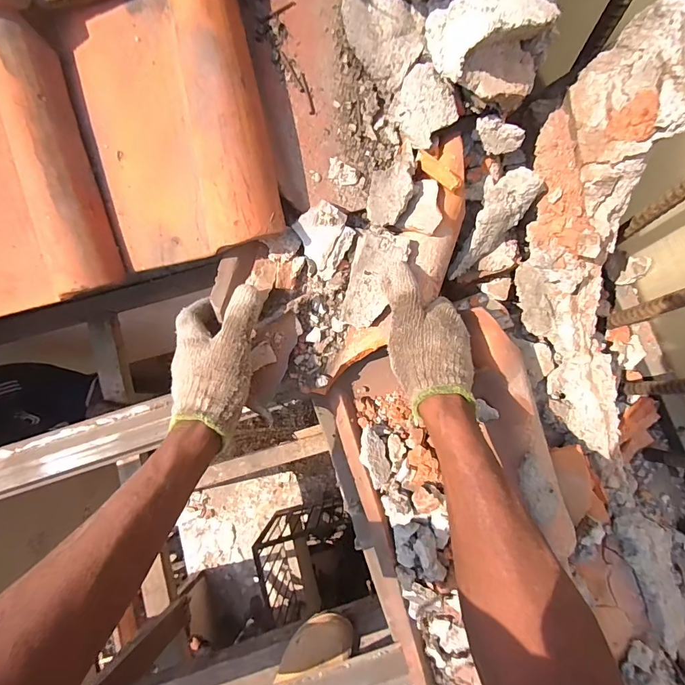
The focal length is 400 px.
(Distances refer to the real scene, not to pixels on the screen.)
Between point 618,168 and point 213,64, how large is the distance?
0.390 m

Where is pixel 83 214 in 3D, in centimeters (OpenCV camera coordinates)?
(-23.8, -11.9, 36.6)

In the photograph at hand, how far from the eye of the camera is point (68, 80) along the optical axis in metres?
0.365

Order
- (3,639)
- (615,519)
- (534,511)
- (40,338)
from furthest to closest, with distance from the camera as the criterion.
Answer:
(40,338) > (615,519) > (534,511) > (3,639)

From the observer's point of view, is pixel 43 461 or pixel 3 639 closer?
pixel 3 639

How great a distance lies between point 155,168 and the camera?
0.378 m

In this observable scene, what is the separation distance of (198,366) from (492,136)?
1.220 ft

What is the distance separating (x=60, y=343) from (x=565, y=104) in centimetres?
157.4

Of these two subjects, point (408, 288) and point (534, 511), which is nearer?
point (408, 288)

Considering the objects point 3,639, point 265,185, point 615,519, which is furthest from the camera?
point 615,519

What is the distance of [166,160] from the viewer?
37.5 centimetres

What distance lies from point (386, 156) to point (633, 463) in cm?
56.8

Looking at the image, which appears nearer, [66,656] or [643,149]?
[66,656]

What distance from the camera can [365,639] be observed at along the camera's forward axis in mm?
769

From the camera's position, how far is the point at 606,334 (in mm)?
592

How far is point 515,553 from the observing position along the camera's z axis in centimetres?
28.2

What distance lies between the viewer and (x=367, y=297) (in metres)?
0.382

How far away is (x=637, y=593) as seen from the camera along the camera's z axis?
0.529 m

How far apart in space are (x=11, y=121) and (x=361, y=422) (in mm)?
437

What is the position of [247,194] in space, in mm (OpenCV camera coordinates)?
(-81, -129, 340)

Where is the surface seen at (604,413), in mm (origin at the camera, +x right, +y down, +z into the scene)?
(322, 87, 488)

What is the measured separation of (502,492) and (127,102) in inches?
18.53

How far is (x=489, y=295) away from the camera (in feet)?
1.639
